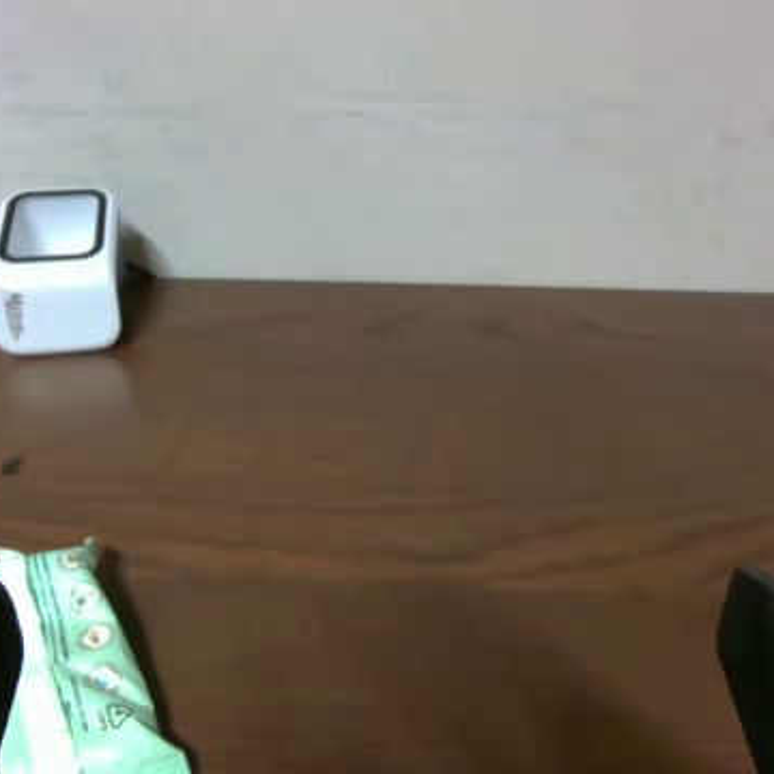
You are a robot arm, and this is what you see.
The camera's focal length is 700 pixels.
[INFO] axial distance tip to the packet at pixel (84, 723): 9.2 centimetres
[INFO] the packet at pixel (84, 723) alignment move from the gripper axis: left 9.2 centimetres and down 12.9 centimetres
